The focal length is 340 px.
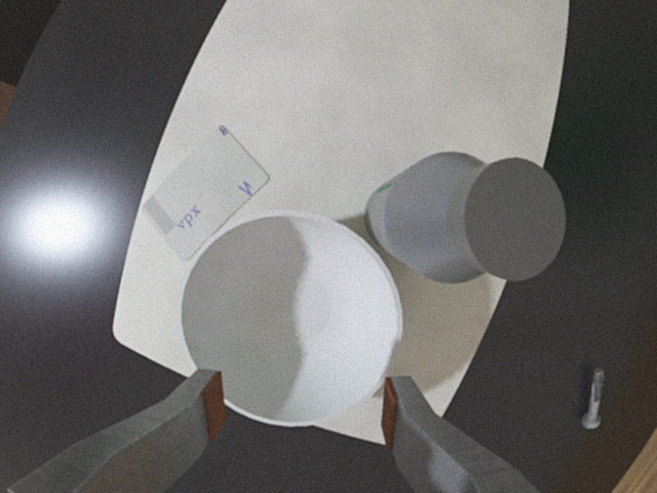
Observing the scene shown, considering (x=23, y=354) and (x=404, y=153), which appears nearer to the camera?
(x=404, y=153)

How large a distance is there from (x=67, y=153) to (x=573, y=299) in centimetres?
43.9

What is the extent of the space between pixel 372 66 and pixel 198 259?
17.1cm

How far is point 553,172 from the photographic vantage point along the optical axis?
0.708 feet

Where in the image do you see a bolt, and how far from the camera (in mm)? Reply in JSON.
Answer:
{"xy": [591, 414], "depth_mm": 221}

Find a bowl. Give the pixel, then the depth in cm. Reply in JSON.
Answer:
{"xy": [291, 316], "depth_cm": 22.4}

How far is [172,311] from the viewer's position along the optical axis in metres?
0.229

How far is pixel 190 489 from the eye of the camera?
0.246 meters

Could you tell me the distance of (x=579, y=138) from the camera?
0.213m

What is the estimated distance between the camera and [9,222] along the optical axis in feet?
0.740

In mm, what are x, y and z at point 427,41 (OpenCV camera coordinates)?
(72, -150, 209)

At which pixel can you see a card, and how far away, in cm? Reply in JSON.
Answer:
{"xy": [203, 192], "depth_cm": 22.0}

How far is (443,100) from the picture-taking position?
8.38 inches

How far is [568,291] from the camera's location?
224 millimetres

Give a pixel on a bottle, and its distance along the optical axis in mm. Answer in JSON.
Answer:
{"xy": [482, 218], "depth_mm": 72}

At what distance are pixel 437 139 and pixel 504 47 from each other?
0.103 metres

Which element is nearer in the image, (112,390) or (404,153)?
(404,153)

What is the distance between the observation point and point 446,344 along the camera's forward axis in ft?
0.749

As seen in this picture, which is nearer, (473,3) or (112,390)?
(473,3)

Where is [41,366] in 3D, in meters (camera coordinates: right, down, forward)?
(-0.288, 0.120, 0.238)

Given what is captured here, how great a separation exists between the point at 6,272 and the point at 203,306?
24.8 centimetres
